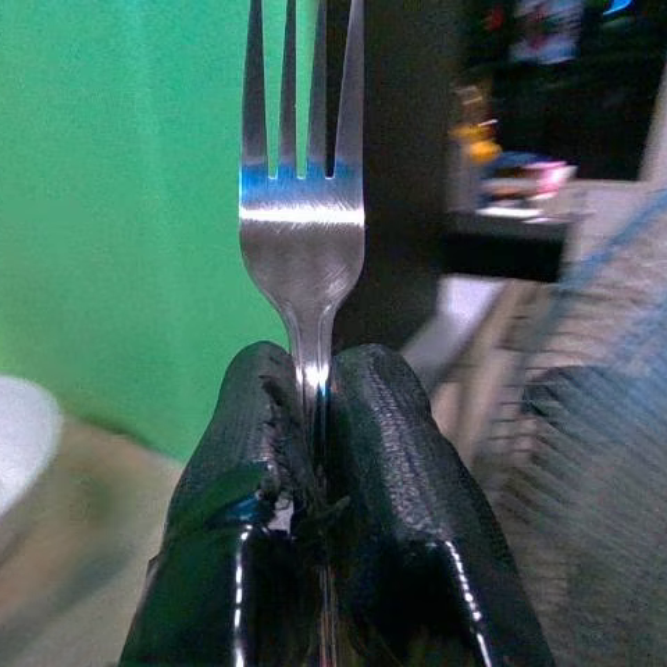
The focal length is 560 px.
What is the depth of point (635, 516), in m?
0.21
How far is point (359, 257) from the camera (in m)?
0.11
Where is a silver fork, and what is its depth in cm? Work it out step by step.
Position in the image: (302, 225)
Edges: (241, 233), (363, 233)
Span in the image = 363 - 241 = 122 px
Actual span ≈ 2.4 cm
Depth = focal length · actual span / span in the image = 560 · 2.4 / 122 = 11.0 cm
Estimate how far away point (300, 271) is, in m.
0.11
